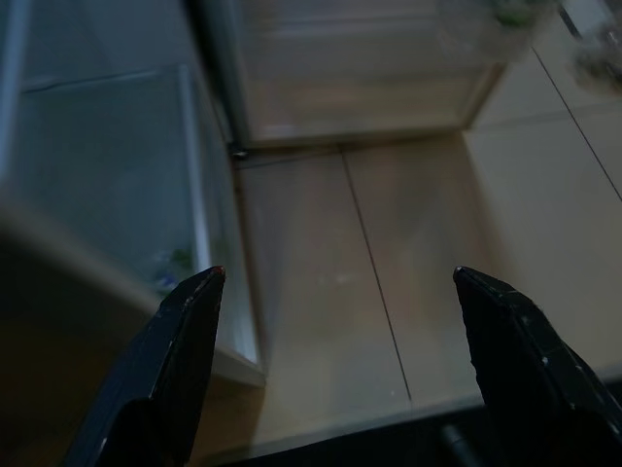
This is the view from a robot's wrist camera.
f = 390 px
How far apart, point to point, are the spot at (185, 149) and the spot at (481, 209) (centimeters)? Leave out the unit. 62.3
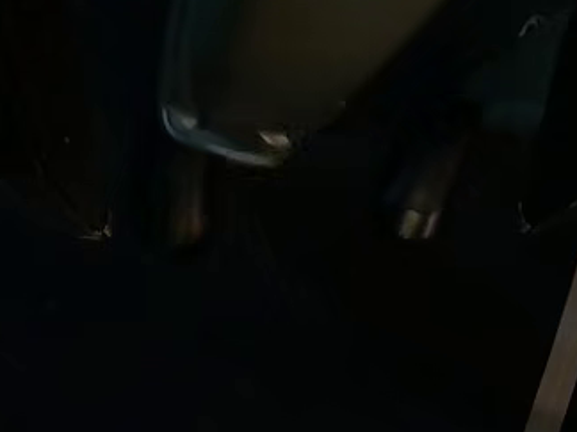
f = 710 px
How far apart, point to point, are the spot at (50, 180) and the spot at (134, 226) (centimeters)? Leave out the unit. 52.3
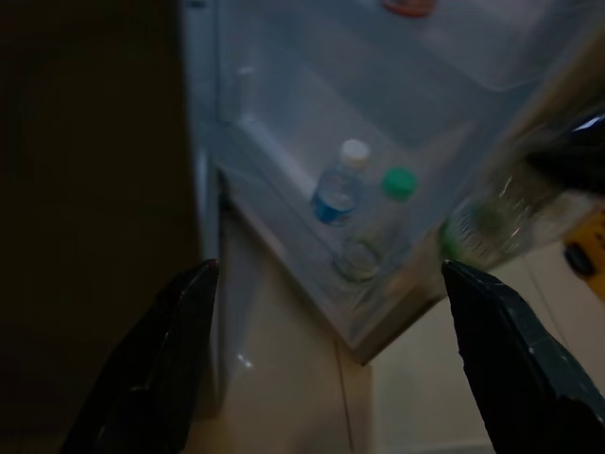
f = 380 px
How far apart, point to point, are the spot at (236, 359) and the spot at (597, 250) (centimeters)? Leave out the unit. 84.5
